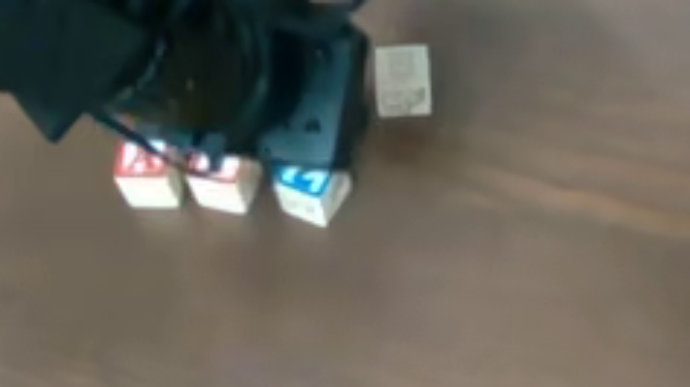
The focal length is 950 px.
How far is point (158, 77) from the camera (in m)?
0.322
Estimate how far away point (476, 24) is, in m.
0.586
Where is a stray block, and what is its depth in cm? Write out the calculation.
Location: (301, 196)
Edge pixels: (275, 192), (345, 200)
Span in the image = √((345 - 275)² + (200 - 192)²) = 70 px
Real span ≈ 3.8 cm
Depth = focal length × real span / span in the image = 950 × 3.8 / 70 = 51.6 cm
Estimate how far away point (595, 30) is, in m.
0.574
